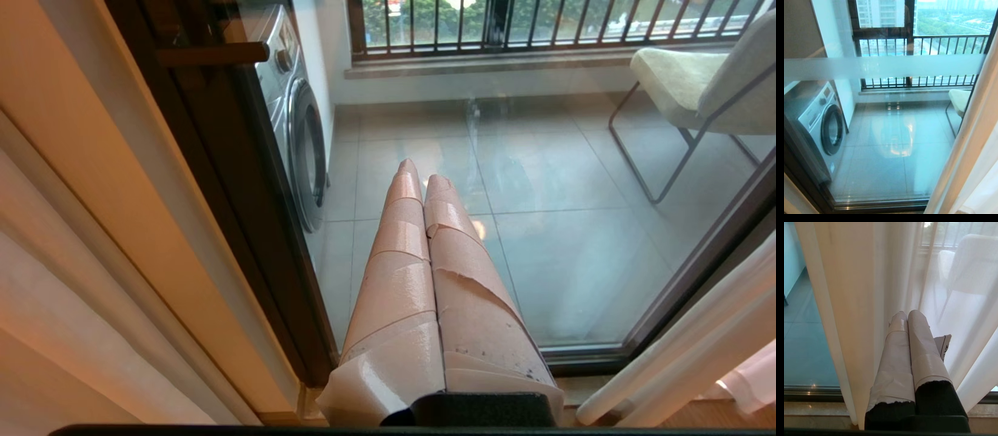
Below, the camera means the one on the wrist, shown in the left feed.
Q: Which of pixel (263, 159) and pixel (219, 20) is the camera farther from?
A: Pixel (263, 159)
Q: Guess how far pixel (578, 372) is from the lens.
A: 95.3 cm
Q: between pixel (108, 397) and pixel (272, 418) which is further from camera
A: Pixel (272, 418)
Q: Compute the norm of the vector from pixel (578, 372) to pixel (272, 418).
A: 78.0 cm
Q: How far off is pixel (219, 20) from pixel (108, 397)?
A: 57.4 cm
